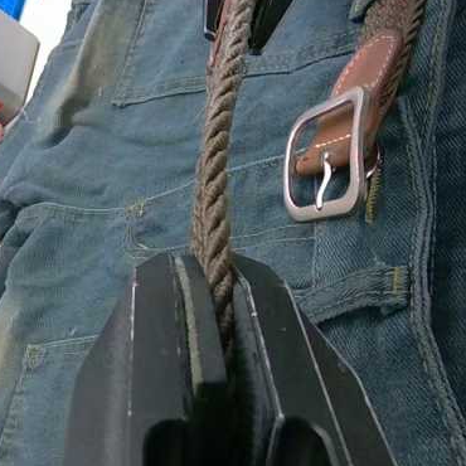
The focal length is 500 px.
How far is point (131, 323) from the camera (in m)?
0.065
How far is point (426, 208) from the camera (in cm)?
16.2
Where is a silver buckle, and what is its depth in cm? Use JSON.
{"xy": [345, 204], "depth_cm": 17.7}
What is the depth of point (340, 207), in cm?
17.9
